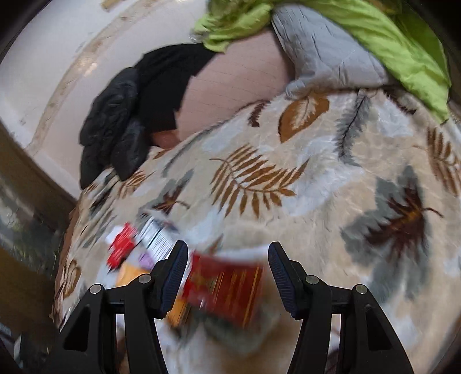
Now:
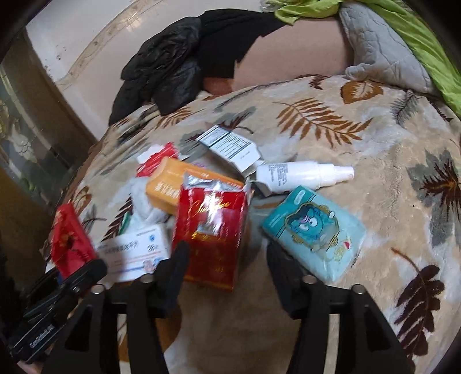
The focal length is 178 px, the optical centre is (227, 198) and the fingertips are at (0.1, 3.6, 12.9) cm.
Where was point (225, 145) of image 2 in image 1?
[156, 249]
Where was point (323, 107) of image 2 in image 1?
[256, 157]
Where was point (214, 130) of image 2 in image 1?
[150, 226]
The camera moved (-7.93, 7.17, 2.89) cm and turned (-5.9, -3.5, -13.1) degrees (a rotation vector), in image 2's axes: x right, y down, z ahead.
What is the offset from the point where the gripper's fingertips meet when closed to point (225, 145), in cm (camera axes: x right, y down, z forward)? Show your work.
Same point in image 1: (156, 249)
Lens distortion: small
With the camera's turn undone = (156, 249) rotated by (5.9, 3.5, 13.1) degrees = (162, 214)
Shift in y = 214 - 145 = 69 px
Pixels from centre = 214 - 198 = 16 px
Depth = (focal length * move down - pixels from centre * move ahead) / shift = (178 * 7.17 - 16 * 2.89) / 69 = (1276.26 - 46.24) / 69 = 1230.02 / 69 = 17.8 cm
Right of the camera: about -0.2 cm
Down from the camera: about -5.5 cm
From the fingertips = (right, down, depth) - fingertips = (-0.2, -5.5, 17.8) - (0.1, 3.6, 12.9) = (-0.3, -9.1, 4.9) cm
Is that point where the fingertips would close? no
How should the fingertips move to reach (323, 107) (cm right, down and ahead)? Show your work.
Same point in image 1: (256, 157)
Lens distortion: too large to triangulate
Depth: about 23.4 cm
Right of the camera: about 16.0 cm
Down from the camera: about -15.2 cm
From the fingertips = (right, down, depth) - fingertips = (16.0, -15.2, 23.4) - (0.1, 3.6, 12.9) = (15.9, -18.8, 10.5) cm
Is that point where the fingertips would close? no
